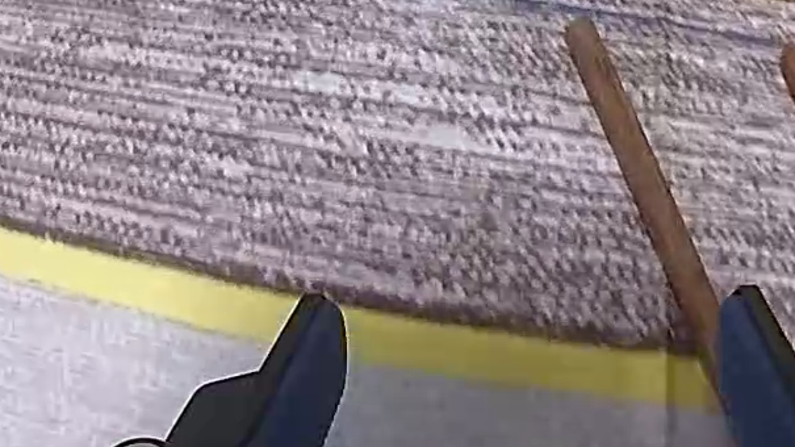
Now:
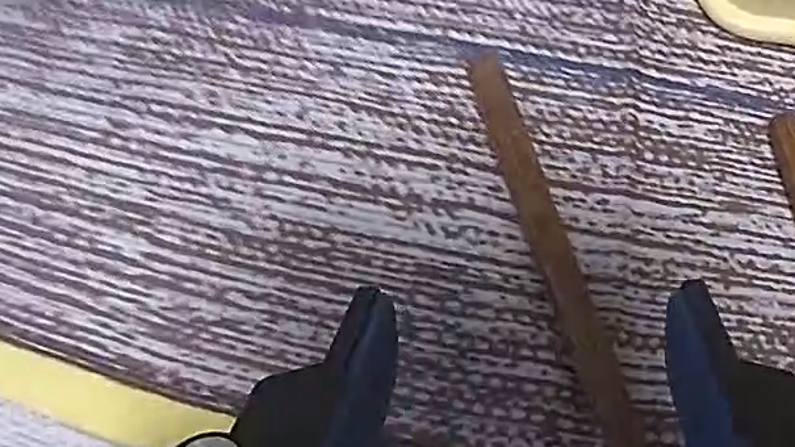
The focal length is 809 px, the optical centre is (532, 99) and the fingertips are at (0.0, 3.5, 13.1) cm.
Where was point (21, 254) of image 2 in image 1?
[126, 181]
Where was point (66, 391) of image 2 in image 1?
[175, 292]
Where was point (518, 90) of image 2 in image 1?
[571, 34]
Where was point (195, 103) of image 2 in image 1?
[284, 49]
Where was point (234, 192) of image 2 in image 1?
[325, 120]
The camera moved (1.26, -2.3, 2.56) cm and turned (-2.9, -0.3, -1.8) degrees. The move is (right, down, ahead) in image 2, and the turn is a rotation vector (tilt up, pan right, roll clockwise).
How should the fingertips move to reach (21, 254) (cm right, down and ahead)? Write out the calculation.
Same point in image 1: (126, 181)
Lens distortion: too large to triangulate
Depth by eye ≈ 13.0 cm
Right of the camera ≈ -9.8 cm
Down from the camera ≈ 3.0 cm
Offset = (right, down, depth) - fingertips = (-9.8, 3.0, 13.0) - (0.0, 3.5, 13.1) = (-9.8, -0.5, -0.1) cm
Between the fingers? no
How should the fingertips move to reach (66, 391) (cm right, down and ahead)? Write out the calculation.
Same point in image 1: (175, 292)
Lens distortion: too large to triangulate
Depth by eye ≈ 11.8 cm
Right of the camera ≈ -8.2 cm
Down from the camera ≈ 5.1 cm
Offset = (right, down, depth) - fingertips = (-8.2, 5.1, 11.8) - (0.0, 3.5, 13.1) = (-8.2, 1.6, -1.3) cm
Between the fingers? no
